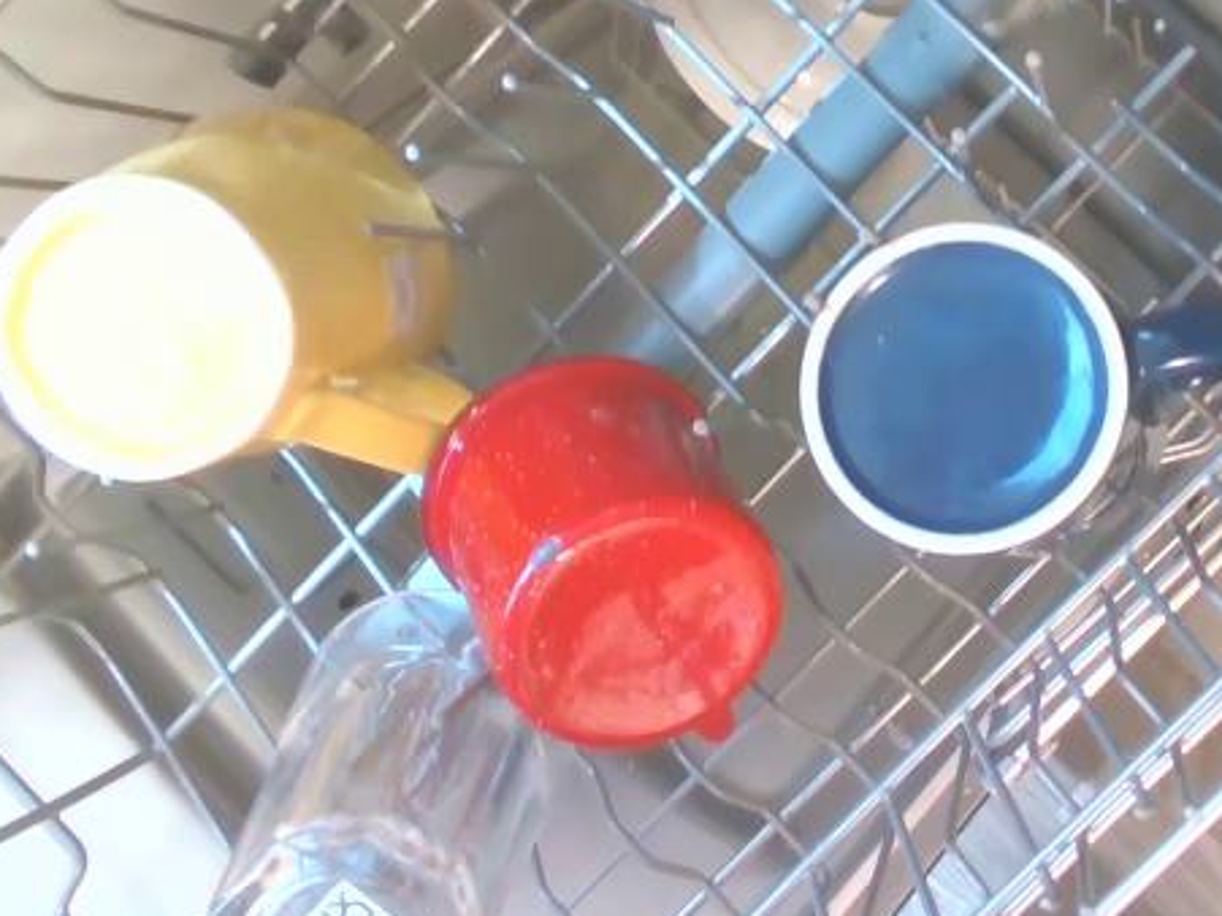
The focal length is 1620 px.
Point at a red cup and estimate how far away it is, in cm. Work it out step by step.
Position in the image: (602, 559)
Endpoints: (478, 629), (734, 498)
Size in the image = √((734 - 478)² + (629 - 498)²) = 288 px
True size ≈ 7.6 cm
Distance from the camera = focal length × true size / size in the image = 1620 × 7.6 / 288 = 42.8 cm
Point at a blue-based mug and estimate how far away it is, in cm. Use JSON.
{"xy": [968, 388], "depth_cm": 41.7}
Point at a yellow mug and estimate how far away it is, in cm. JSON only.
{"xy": [201, 299], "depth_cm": 42.4}
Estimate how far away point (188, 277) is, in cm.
42.3
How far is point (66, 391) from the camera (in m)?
0.428
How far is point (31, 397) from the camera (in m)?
0.428
